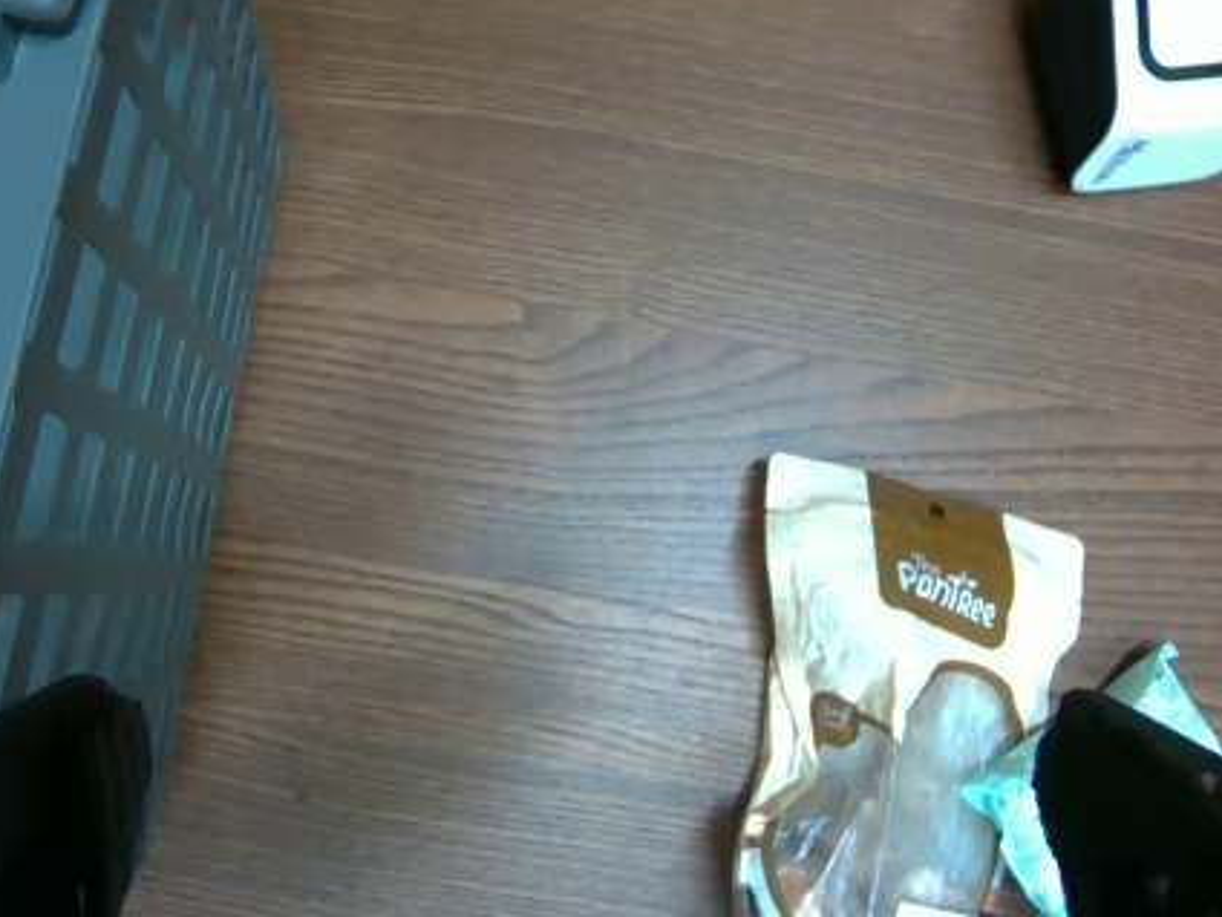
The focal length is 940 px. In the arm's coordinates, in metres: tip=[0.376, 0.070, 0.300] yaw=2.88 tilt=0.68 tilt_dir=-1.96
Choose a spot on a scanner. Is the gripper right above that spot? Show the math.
Scanner: pixel (1185, 10)
Going straight down, the gripper lands at: (505, 640)
Offset right in the image ≈ 0.279 m
Offset up in the image ≈ 0.264 m
Image right, in the arm's axes = (cos(yaw), sin(yaw)) = (cos(2.88), sin(2.88)) = (-0.966, 0.259)
Image up, in the arm's axes = (-sin(yaw), cos(yaw)) = (-0.259, -0.966)
Move = offset right × image right + offset up × image up = 0.279 × (-0.966, 0.259) + 0.264 × (-0.259, -0.966) = (-0.338, -0.183) m
New position = tip + move = (0.376, 0.070) + (-0.338, -0.183) = (0.038, -0.113) m
Distance to move = √((-0.338)² + (-0.183)²) = 0.384 m
Lined up (within 0.02 m)? 0.384 ≥ 0.02, so no
